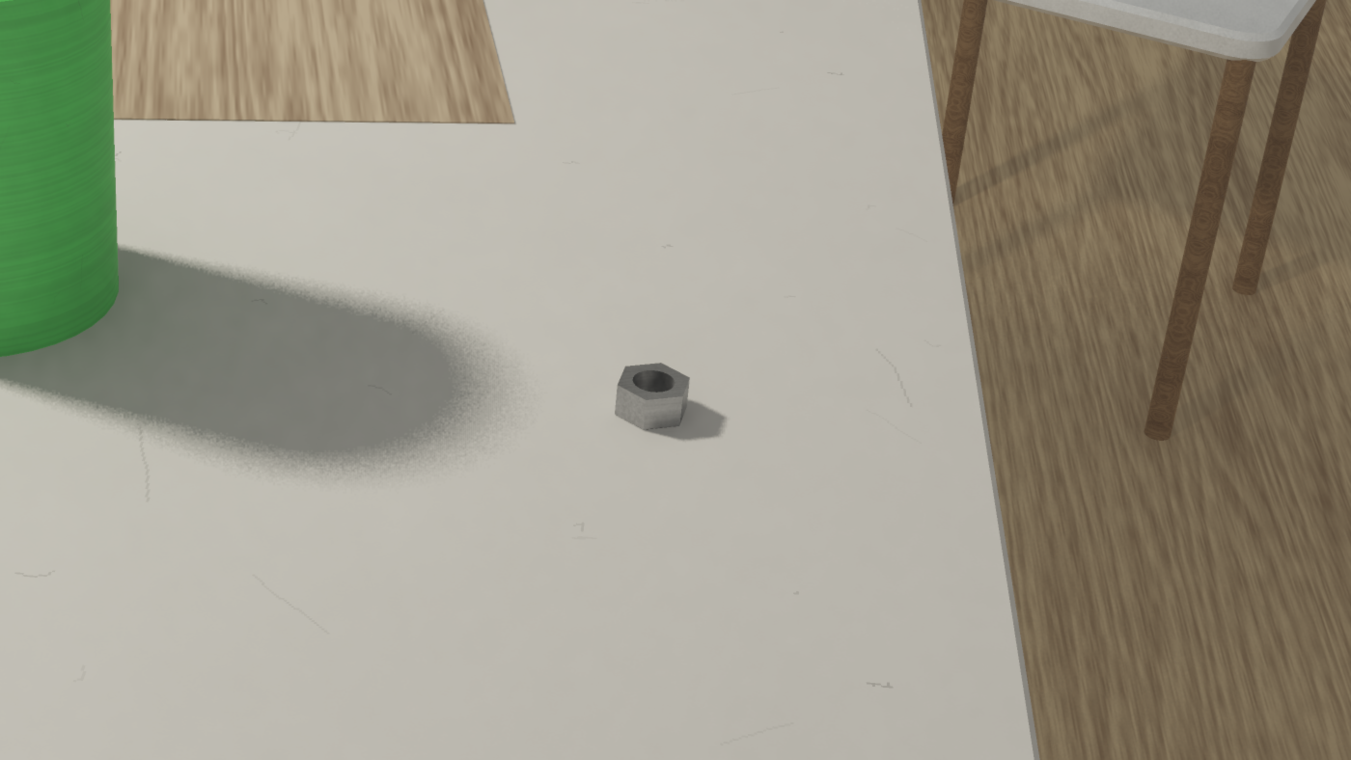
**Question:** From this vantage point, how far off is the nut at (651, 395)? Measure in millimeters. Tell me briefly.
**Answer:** The z-distance from the camera to the nut at (651, 395) is 698mm.

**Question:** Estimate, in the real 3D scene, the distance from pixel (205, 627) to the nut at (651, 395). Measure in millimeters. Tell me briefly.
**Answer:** The distance separating pixel (205, 627) and the nut at (651, 395) is roughly 155mm.

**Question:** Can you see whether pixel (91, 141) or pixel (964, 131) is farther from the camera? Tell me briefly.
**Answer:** Between pixel (91, 141) and pixel (964, 131), the more distant from the lens is pixel (964, 131).

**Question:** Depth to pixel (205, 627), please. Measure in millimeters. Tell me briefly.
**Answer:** Pixel (205, 627) is at a depth of 604mm.

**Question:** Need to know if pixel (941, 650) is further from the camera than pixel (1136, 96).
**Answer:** nope

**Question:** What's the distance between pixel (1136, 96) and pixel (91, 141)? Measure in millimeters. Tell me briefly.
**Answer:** distance from pixel (1136, 96) to pixel (91, 141) is roughly 2788mm

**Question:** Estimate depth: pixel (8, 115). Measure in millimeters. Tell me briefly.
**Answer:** Looking through the camera, pixel (8, 115) is about 668mm away.

